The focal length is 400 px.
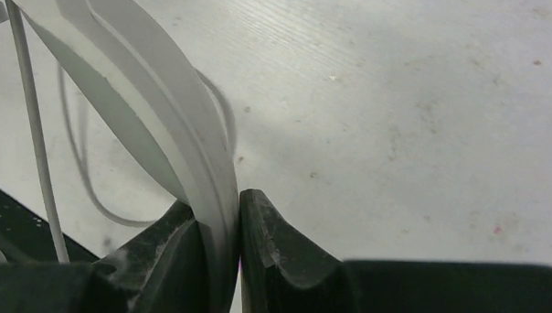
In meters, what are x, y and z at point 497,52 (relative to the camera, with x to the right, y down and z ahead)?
(0.166, -0.079, 0.315)

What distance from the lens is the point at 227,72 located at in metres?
0.331

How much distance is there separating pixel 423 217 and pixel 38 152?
0.345m

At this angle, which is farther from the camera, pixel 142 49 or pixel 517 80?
pixel 517 80

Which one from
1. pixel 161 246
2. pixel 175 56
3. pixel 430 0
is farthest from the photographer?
pixel 430 0

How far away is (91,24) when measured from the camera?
3.49 inches

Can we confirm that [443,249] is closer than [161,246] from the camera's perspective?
No

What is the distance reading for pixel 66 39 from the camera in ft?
0.273

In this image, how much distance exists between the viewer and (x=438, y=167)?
331 millimetres

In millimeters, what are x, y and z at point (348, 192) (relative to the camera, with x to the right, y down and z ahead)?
(59, 30, 339)

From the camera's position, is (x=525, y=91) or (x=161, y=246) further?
(x=525, y=91)

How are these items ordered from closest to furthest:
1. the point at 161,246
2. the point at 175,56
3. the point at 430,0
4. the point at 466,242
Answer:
the point at 161,246
the point at 175,56
the point at 430,0
the point at 466,242

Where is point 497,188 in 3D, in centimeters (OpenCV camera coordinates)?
(17.2, 2.4, 33.1)

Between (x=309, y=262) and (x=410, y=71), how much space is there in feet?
0.904

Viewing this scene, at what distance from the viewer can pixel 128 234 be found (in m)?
0.359

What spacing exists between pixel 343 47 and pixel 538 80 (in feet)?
0.478

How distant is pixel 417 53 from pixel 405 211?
0.415 ft

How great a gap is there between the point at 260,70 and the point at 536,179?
23.0cm

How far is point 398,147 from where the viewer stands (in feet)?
1.085

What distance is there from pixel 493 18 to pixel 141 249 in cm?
32.2

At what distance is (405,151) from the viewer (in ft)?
1.086

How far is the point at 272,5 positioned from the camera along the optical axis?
1.049 feet

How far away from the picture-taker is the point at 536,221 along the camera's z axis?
0.332 meters
